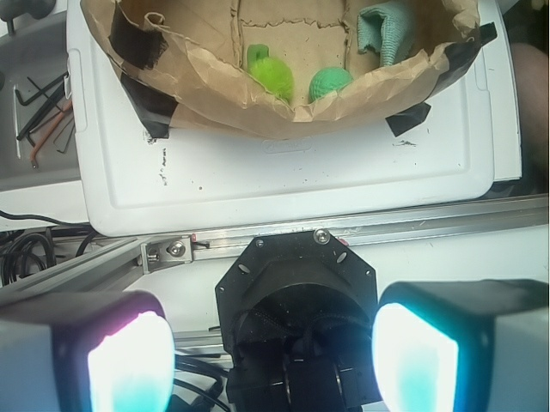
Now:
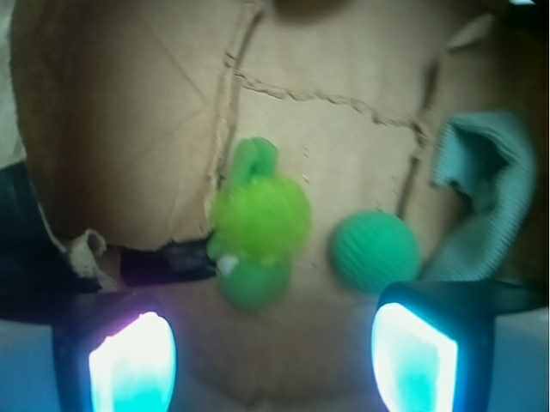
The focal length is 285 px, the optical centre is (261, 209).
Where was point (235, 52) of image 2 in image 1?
[235, 8]
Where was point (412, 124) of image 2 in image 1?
[341, 23]
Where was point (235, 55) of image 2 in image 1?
[235, 9]
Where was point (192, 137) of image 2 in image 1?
[222, 57]
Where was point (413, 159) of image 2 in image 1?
[345, 41]
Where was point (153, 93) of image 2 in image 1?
[198, 39]
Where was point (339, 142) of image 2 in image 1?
[302, 42]
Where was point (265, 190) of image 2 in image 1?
[264, 65]
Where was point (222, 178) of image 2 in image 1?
[243, 69]
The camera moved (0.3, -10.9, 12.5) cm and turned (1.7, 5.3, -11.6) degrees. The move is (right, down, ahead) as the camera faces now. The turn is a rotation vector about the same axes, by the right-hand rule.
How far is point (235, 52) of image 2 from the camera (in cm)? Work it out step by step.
In image 1: (235, 8)
Lens distortion: too large to triangulate
Estimated depth ≈ 14.6 cm
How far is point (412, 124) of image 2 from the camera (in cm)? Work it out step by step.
In image 1: (341, 23)
Lens distortion: too large to triangulate
Estimated depth ≈ 15.2 cm
